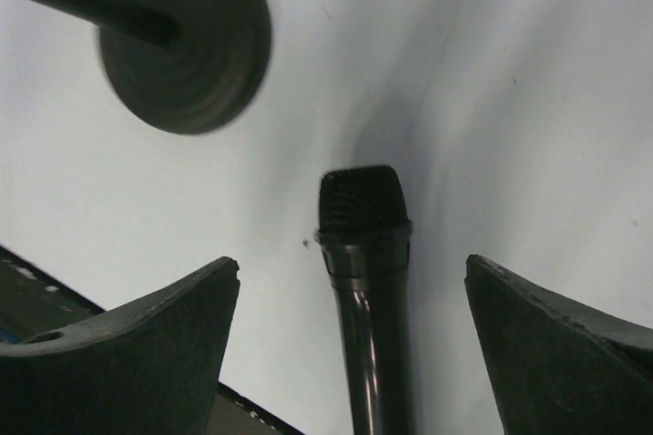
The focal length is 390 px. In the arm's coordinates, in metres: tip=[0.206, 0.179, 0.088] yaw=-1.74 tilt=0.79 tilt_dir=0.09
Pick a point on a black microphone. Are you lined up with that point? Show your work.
Black microphone: at (364, 233)
Where the gripper would land, going straight down: (368, 247)
Error right in the picture: about -0.002 m
Error up in the picture: about 0.007 m
Picture right, in the arm's axes = (cos(yaw), sin(yaw)) = (cos(-1.74), sin(-1.74)) = (-0.168, -0.986)
Picture up, in the arm's axes = (-sin(yaw), cos(yaw)) = (0.986, -0.168)
Move = error right * picture right + error up * picture up = -0.002 * (-0.168, -0.986) + 0.007 * (0.986, -0.168) = (0.007, 0.001) m
Target = tip + move = (0.206, 0.179) + (0.007, 0.001) = (0.213, 0.180) m
Distance to move = sqrt(0.007^2 + 0.001^2) = 0.007 m
Lined up (within 0.02 m)? 0.007 < 0.02, so yes
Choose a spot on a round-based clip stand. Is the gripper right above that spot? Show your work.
Round-based clip stand: at (184, 47)
Where the gripper would land, going straight down: (368, 247)
Error right in the picture: about -0.111 m
Error up in the picture: about 0.104 m
Picture right, in the arm's axes = (cos(yaw), sin(yaw)) = (cos(-1.74), sin(-1.74)) = (-0.168, -0.986)
Picture up, in the arm's axes = (-sin(yaw), cos(yaw)) = (0.986, -0.168)
Move = error right * picture right + error up * picture up = -0.111 * (-0.168, -0.986) + 0.104 * (0.986, -0.168) = (0.121, 0.092) m
Target = tip + move = (0.206, 0.179) + (0.121, 0.092) = (0.327, 0.271) m
Distance to move = sqrt(0.121^2 + 0.092^2) = 0.152 m
Lined up (within 0.02 m)? 0.152 >= 0.02, so no
